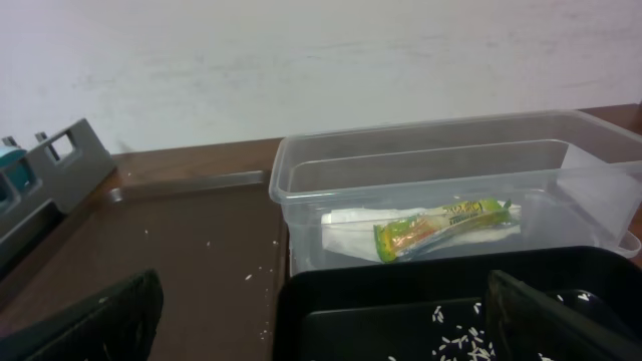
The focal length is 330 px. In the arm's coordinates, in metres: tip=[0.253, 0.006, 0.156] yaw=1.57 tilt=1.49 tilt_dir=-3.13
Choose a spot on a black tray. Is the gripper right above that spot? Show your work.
Black tray: pixel (355, 311)
Spot straight below the gripper: below the picture
Gap right in the picture ≈ 0.007 m
Gap up in the picture ≈ 0.124 m
Picture right, in the arm's axes = (cos(yaw), sin(yaw)) = (cos(1.57), sin(1.57)) = (0.001, 1.000)
Picture up, in the arm's axes = (-sin(yaw), cos(yaw)) = (-1.000, 0.001)
Move = gap right * picture right + gap up * picture up = 0.007 * (0.001, 1.000) + 0.124 * (-1.000, 0.001) = (-0.124, 0.007) m
Target = tip + move = (0.253, 0.006) + (-0.124, 0.007) = (0.129, 0.013) m
Length of the move = sqrt((-0.124)^2 + 0.007^2) = 0.124 m
Lined up (within 0.02 m)? 0.124 >= 0.02, so no
